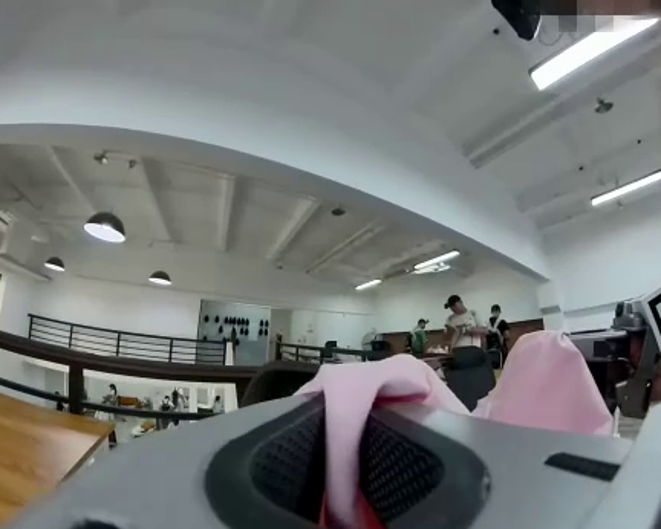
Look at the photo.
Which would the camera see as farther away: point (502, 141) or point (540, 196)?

Point (540, 196).

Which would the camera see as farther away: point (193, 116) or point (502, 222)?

Point (502, 222).

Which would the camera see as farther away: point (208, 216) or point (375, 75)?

Point (208, 216).

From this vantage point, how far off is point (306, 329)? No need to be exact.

6.6 m.

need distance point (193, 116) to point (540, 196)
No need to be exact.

5.2 m.

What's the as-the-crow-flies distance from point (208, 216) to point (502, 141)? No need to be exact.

5.7 m.

